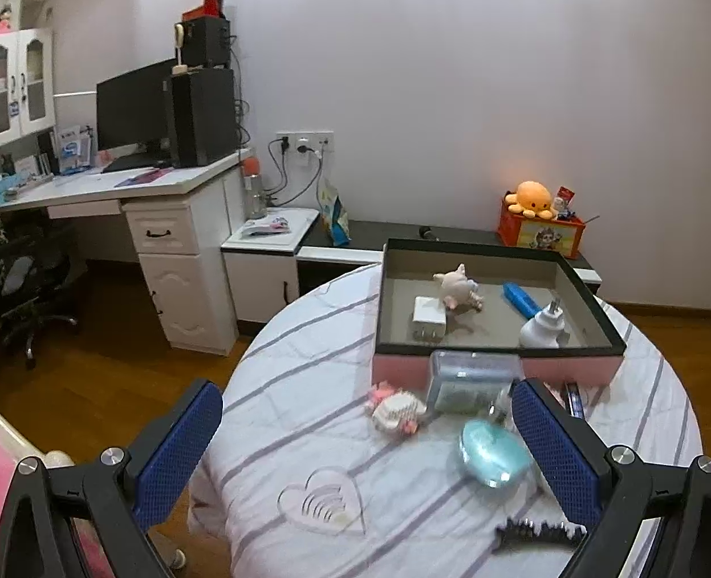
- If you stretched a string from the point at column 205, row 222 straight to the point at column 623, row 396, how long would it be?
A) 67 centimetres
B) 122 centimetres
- B) 122 centimetres
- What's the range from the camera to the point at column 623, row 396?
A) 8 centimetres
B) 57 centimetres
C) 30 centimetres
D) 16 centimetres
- C) 30 centimetres
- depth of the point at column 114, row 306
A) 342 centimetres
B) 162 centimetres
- B) 162 centimetres
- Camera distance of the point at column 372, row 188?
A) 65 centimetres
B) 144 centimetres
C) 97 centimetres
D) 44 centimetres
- B) 144 centimetres
